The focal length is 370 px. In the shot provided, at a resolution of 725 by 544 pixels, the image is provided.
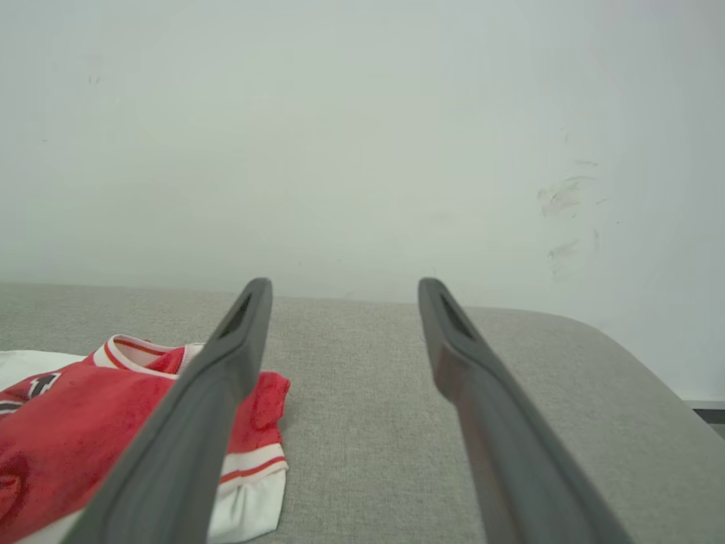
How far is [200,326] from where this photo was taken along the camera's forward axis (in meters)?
0.372

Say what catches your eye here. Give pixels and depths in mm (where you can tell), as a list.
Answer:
- pale wall (342,136): 562 mm
- garment (86,416)

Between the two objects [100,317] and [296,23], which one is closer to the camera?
[100,317]

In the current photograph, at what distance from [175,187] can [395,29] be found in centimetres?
41.5

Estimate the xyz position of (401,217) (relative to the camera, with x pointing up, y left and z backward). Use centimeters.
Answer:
(9.0, -6.3, -61.7)

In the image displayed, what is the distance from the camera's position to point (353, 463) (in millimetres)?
246

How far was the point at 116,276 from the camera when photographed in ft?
2.143

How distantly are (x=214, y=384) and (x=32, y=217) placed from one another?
781 mm

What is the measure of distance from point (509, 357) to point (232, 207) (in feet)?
1.545

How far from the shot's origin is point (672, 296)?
2.236ft

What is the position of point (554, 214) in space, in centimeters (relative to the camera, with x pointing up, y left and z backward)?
(9.5, -31.3, -61.7)

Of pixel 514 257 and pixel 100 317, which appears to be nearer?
pixel 100 317

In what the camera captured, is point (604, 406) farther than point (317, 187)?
No

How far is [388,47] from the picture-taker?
0.516m

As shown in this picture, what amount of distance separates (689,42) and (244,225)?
0.718 meters

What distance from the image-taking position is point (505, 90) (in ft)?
1.776

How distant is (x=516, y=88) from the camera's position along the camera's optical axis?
54.0cm

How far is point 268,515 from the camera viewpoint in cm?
20.8
